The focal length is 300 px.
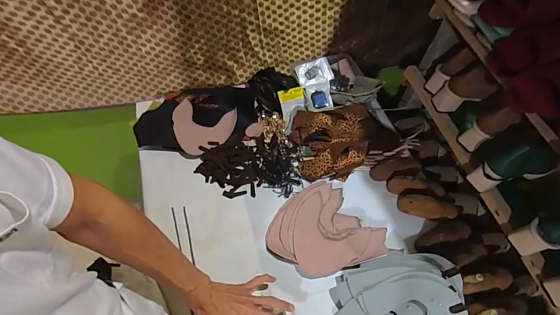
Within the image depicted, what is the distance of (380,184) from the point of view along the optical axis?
76.4cm

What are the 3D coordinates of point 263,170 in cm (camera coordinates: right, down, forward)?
(-4.0, 3.4, 75.2)

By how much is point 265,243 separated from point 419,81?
60.1 cm

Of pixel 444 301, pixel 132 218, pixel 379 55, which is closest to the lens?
pixel 132 218

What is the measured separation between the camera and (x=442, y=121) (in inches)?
29.71

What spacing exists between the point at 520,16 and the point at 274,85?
0.52 meters

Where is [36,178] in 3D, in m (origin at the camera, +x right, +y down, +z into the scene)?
(-0.229, 0.020, 0.282)

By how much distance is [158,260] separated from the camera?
42.1cm

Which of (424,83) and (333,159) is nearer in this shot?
(333,159)

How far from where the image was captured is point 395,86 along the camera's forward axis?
1.24 meters

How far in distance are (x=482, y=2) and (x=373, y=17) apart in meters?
0.43

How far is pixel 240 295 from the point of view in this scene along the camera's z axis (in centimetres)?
53.0

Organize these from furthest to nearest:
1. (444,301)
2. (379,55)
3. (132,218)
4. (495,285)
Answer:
(379,55) → (495,285) → (444,301) → (132,218)

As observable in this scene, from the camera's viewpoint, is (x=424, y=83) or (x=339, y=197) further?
(x=424, y=83)

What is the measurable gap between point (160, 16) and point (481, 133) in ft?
2.67

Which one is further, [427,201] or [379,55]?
[379,55]

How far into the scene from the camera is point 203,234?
0.66 meters

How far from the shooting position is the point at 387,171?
75.1 centimetres

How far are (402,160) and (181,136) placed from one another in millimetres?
566

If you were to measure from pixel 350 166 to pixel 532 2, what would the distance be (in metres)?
0.44

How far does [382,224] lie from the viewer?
70.8 centimetres

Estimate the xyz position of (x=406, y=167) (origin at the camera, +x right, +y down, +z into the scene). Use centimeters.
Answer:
(31.8, 2.5, 75.4)

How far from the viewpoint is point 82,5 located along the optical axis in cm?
71.0
